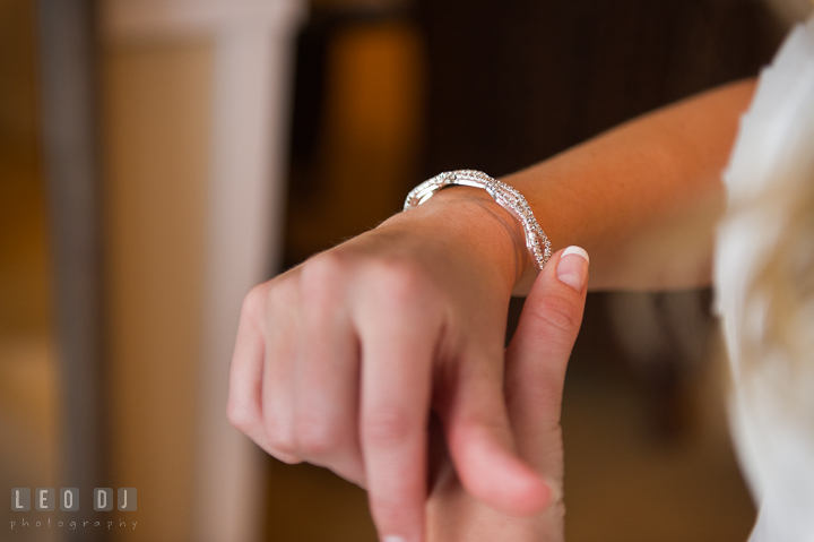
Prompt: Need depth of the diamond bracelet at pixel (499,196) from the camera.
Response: 0.344 meters

